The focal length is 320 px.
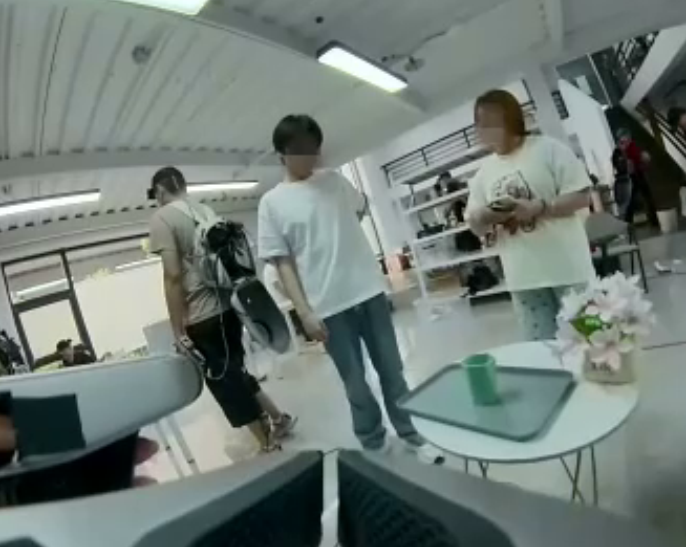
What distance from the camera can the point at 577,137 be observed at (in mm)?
3697

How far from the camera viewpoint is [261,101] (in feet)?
9.76

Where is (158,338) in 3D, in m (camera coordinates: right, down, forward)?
(-1.303, 0.451, 2.000)

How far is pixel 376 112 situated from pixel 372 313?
3538 millimetres

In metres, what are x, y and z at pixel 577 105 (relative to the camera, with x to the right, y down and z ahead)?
(3.281, -2.365, 3.629)

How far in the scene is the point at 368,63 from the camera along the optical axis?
2334 millimetres

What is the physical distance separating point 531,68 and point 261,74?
3156mm

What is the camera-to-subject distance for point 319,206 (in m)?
1.28

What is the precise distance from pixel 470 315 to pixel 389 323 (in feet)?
8.03

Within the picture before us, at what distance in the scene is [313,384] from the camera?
285.4 centimetres

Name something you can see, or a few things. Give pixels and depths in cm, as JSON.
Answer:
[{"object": "tray", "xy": [512, 405], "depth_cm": 54.9}, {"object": "cup", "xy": [481, 374], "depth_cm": 57.6}]

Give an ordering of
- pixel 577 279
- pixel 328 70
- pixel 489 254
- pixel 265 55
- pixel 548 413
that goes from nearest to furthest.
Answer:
1. pixel 548 413
2. pixel 577 279
3. pixel 265 55
4. pixel 328 70
5. pixel 489 254

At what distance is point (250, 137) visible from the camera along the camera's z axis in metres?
3.65

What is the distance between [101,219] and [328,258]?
172.54 inches

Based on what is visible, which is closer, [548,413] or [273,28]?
[548,413]

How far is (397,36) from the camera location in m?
2.56

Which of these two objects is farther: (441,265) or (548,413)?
(441,265)

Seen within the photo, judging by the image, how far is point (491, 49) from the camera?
9.910 ft
